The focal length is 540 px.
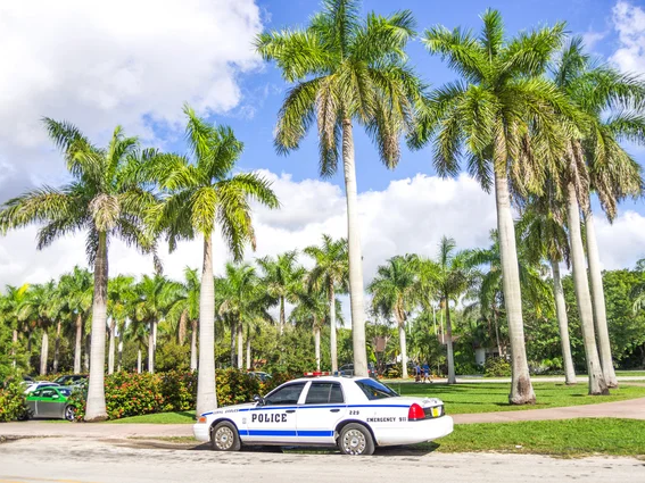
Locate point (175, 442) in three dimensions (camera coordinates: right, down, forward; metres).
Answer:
(-3.66, 5.03, 13.56)

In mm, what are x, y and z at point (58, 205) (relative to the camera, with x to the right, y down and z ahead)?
(-9890, -1364, 20349)

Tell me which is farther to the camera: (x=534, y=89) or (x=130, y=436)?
(x=534, y=89)

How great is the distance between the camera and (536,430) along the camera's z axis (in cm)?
1202

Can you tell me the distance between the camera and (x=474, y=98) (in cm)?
1846

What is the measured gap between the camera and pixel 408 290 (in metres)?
39.6

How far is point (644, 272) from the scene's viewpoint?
54.6 m

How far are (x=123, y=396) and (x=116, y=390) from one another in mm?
332

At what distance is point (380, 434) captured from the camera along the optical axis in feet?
32.5

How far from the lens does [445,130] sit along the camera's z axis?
63.4 feet

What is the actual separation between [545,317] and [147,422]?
3371cm

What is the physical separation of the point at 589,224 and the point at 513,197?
168 inches

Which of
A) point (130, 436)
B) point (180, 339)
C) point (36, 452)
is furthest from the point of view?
point (180, 339)

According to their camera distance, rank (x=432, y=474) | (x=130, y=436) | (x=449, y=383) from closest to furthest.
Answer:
(x=432, y=474) → (x=130, y=436) → (x=449, y=383)

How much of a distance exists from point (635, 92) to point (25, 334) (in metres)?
69.1

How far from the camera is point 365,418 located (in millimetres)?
10040

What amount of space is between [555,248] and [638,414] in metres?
15.7

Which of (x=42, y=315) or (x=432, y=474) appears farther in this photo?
(x=42, y=315)

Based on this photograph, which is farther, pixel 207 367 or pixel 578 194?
pixel 578 194

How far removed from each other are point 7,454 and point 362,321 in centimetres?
969

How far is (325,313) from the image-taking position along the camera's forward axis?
194 feet

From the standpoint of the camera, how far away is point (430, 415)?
989cm

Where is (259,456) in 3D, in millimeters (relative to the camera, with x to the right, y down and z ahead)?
(-1246, 4279, 10811)
